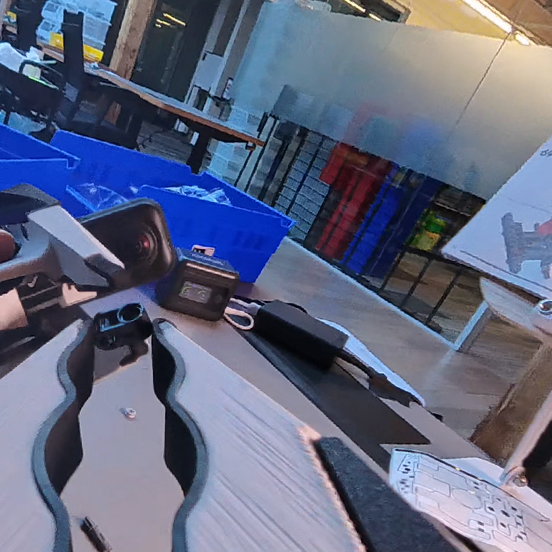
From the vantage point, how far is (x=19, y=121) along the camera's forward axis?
2.981m

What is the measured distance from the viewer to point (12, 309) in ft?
0.725

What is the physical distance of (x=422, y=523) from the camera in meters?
0.083

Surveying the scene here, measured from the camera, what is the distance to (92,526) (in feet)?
0.868

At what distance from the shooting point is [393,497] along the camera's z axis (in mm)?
88

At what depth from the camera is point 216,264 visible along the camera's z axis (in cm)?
63.4

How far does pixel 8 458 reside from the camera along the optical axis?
0.262 feet
